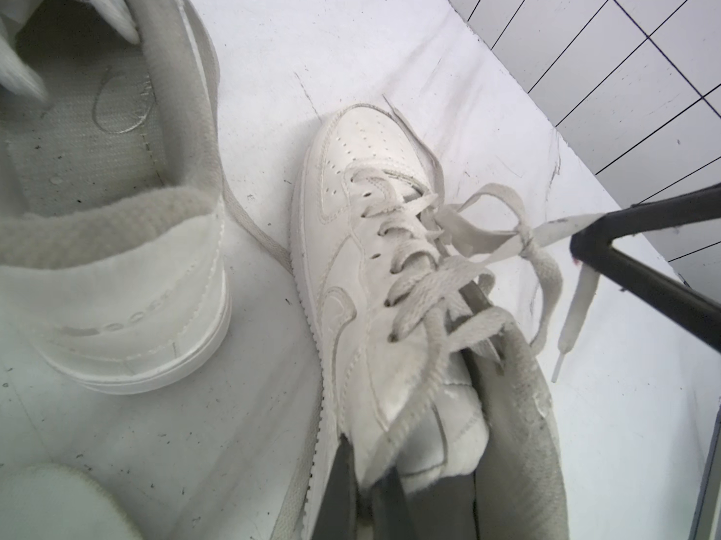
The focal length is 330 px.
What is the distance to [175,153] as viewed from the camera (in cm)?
11.4

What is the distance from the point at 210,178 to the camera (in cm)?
10.8

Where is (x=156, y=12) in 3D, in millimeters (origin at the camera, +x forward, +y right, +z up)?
(109, -68, 80)

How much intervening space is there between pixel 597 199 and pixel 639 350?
156mm

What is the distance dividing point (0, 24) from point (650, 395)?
429 millimetres

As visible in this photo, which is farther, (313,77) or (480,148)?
(480,148)

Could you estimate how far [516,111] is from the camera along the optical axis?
0.370 meters

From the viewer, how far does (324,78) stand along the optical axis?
0.271m

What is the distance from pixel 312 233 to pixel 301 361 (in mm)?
71

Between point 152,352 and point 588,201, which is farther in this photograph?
point 588,201

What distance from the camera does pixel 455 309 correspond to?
0.092 meters

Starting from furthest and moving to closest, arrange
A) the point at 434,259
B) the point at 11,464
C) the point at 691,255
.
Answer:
the point at 691,255, the point at 11,464, the point at 434,259

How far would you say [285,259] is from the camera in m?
0.199

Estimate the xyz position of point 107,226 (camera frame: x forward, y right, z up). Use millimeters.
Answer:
(72, -56, 9)

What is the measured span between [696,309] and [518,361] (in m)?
0.091

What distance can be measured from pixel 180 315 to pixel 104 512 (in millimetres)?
93

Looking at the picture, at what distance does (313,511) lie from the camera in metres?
0.148

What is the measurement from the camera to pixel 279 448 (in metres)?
0.161

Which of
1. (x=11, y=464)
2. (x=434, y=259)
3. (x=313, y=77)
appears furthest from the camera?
(x=313, y=77)

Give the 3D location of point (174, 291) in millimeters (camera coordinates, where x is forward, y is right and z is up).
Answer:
(90, -51, -6)

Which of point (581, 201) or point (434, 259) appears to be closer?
point (434, 259)

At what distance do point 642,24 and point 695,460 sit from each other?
1.335ft

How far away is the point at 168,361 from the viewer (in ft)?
0.415
